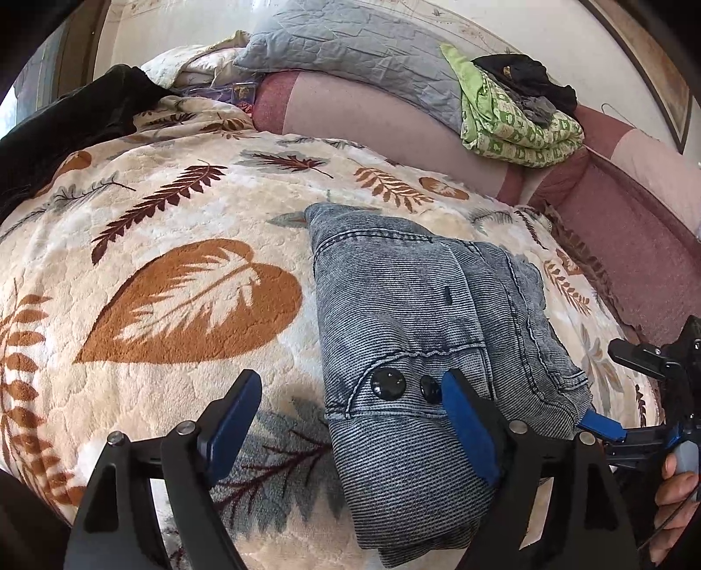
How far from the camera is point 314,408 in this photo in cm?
12.7

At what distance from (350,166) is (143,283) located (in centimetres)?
36.9

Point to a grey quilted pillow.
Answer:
(351, 48)

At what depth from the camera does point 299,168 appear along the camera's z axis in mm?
354

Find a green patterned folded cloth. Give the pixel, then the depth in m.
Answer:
(516, 123), 0.435 m

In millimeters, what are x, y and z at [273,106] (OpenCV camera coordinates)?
(-181, -464, 497)

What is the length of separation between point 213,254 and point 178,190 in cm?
13.0

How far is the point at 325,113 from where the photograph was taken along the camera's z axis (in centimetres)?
51.6

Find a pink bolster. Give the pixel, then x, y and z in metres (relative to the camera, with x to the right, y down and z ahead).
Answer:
[386,119], at (0.090, -0.437, 0.532)

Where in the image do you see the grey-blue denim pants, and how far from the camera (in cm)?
(407, 315), 13.4 cm

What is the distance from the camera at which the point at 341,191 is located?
0.33m

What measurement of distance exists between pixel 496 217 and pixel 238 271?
477 millimetres

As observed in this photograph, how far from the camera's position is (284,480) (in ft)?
0.32

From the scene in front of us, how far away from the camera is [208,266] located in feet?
0.56

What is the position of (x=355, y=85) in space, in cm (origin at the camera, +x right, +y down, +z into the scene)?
(1.5, -51.8, 49.3)

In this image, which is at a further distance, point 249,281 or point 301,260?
point 301,260

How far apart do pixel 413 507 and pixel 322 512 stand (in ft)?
0.15

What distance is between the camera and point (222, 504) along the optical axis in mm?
82

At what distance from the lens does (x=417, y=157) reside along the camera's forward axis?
0.59 meters

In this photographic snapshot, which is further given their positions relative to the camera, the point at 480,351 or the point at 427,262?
the point at 427,262

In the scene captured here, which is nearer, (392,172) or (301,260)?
(301,260)

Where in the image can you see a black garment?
(75, 115)
